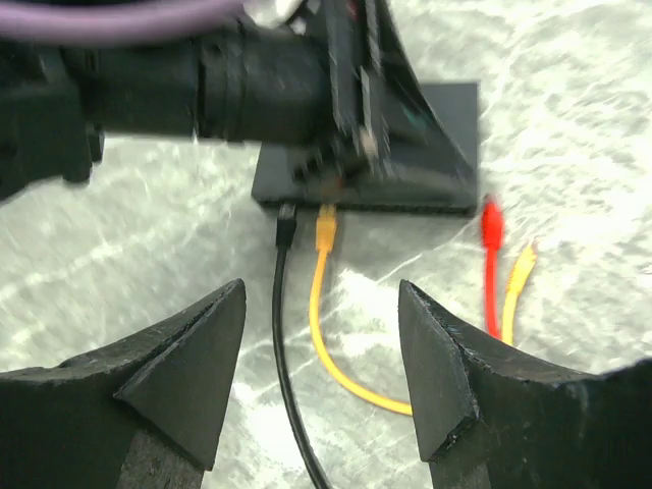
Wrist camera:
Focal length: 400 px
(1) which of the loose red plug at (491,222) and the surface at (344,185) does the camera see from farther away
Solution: the loose red plug at (491,222)
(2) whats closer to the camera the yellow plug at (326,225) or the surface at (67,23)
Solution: the surface at (67,23)
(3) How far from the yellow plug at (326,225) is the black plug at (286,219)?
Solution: approx. 2.9 cm
